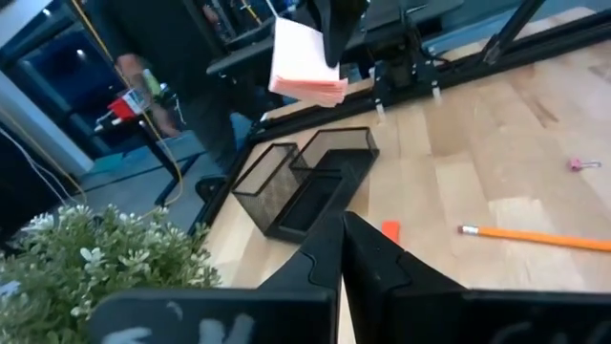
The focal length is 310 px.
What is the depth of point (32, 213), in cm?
320.7
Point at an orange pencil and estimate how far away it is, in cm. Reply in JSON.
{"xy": [531, 235], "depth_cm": 29.7}
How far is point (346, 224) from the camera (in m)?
0.096
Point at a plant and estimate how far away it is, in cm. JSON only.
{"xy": [94, 256], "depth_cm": 22.4}
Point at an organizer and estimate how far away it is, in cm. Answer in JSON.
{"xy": [298, 185], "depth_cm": 48.7}
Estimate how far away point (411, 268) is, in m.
0.067
